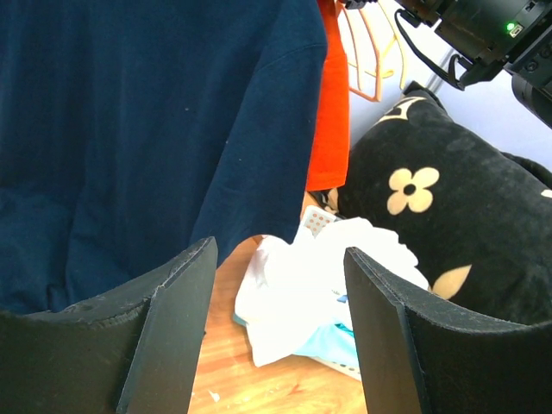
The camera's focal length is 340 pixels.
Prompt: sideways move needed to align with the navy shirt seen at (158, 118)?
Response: Approximately 12.7 cm to the left.

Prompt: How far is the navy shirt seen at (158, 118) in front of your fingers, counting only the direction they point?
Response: Around 20.2 cm to go.

